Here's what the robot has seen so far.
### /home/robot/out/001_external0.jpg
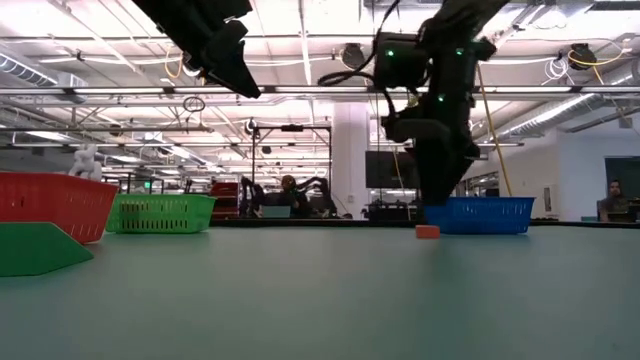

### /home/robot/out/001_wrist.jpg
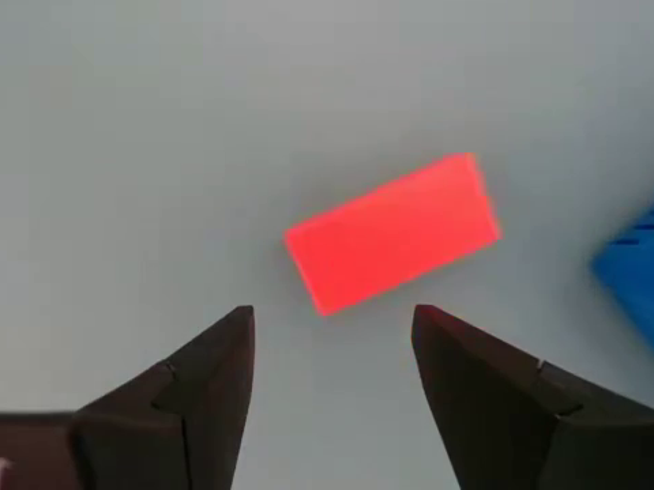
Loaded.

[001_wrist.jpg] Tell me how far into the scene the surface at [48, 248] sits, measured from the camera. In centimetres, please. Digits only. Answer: 13.9
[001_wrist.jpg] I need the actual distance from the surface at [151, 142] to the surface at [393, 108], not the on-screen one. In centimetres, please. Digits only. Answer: 7.8
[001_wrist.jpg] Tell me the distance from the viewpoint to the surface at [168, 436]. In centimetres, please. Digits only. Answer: 5.1
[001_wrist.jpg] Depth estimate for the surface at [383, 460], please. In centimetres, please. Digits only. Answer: 16.2
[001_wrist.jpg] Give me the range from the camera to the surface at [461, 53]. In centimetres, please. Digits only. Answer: 14.3
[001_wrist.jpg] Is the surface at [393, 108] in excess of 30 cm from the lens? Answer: No
